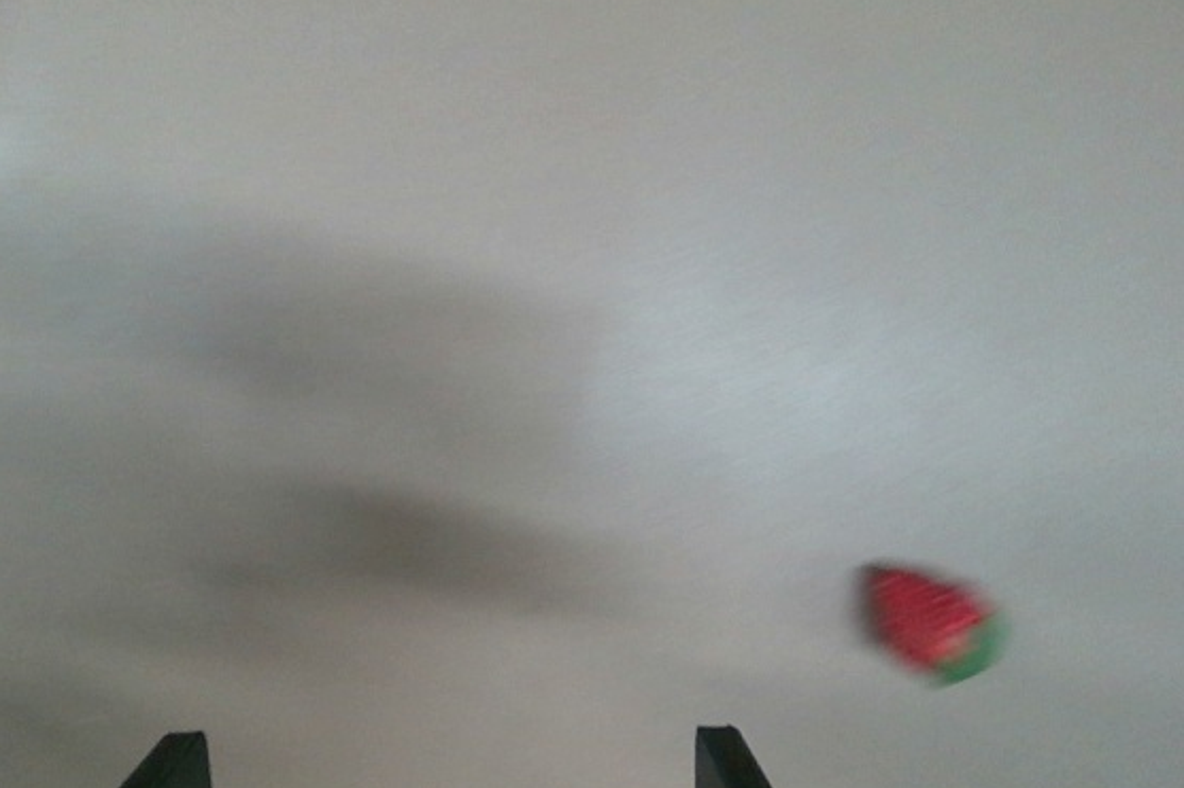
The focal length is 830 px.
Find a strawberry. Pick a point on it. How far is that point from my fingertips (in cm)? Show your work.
Where the fingertips would meet: at (455, 744), depth ≈ 16.4 cm
Strawberry: at (940, 623), depth ≈ 25.7 cm
Forward = object depth - fingertip depth = 25.7 - 16.4 = 9.3 cm
Right of the fingertips ≈ 14.7 cm
Down from the fingertips ≈ -0.4 cm
Straight-line distance = √(forward² + right² + down²) = √(9.3² + 14.7² + (-0.4)²) = 17.4 cm
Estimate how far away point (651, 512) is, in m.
0.266
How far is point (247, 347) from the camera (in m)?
0.265
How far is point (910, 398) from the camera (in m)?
0.259
